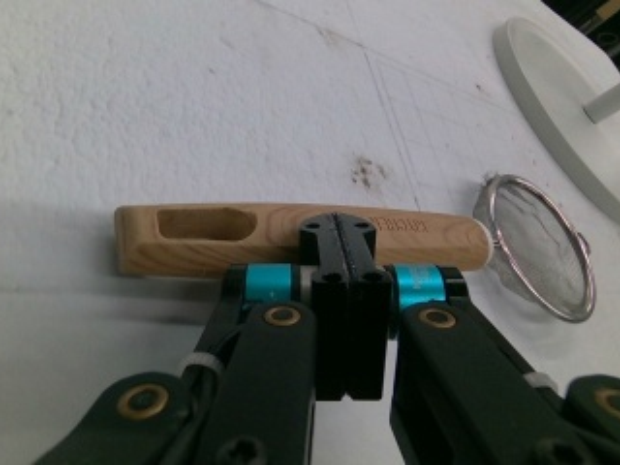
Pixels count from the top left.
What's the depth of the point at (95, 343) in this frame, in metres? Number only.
0.084
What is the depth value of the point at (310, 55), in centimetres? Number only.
17.7
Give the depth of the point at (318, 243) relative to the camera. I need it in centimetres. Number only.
8.9
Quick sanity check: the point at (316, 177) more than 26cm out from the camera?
No
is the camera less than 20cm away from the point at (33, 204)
Yes
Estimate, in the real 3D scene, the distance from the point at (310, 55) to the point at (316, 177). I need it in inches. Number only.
2.5
